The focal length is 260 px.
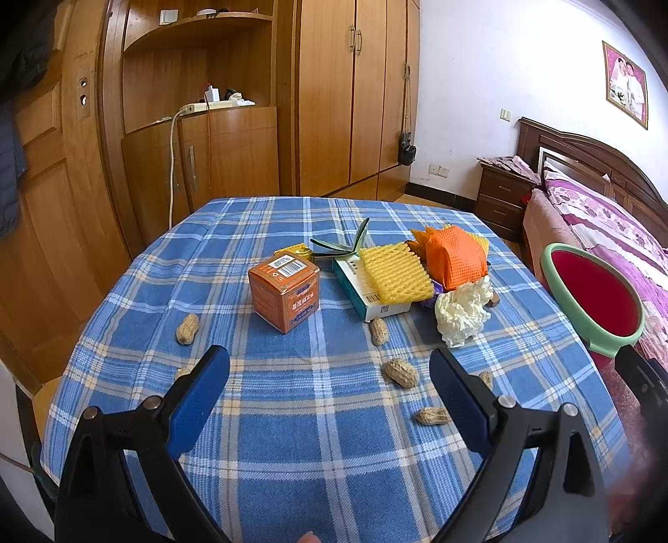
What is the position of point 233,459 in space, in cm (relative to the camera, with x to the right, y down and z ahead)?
(-6.2, 11.7, 12.5)

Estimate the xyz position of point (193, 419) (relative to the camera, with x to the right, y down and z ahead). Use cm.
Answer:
(-4.6, 4.9, 6.8)

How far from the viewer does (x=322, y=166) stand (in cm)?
100.9

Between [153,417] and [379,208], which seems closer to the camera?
[153,417]

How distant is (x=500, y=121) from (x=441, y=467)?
232.0cm

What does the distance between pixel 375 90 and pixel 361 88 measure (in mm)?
173

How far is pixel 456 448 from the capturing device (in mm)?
130

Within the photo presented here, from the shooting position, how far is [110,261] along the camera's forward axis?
58.6 cm

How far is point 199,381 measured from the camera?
0.078m

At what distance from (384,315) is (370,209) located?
0.886 ft

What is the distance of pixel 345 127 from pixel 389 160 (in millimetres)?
692

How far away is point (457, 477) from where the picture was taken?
113 mm

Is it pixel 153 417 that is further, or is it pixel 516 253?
pixel 516 253

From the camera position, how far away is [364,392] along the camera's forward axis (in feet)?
0.565

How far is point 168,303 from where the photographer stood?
232mm

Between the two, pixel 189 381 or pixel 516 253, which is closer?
pixel 189 381

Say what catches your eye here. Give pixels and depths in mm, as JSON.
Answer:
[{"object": "white-green box", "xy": [367, 293], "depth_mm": 232}, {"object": "orange box", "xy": [284, 294], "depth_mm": 189}, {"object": "blue plaid table", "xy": [292, 438], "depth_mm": 143}]

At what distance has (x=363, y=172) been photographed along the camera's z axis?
1348mm
